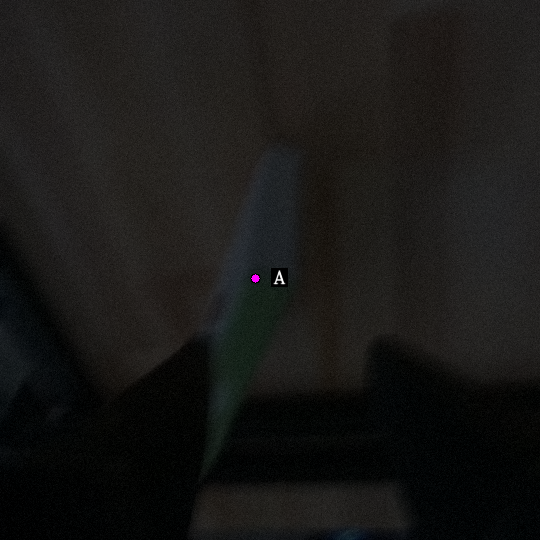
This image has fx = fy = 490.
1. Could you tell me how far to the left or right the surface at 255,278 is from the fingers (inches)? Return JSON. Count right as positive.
{"right_in": -0.3}
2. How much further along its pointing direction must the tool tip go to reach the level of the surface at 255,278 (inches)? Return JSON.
{"result_in": 1.0}
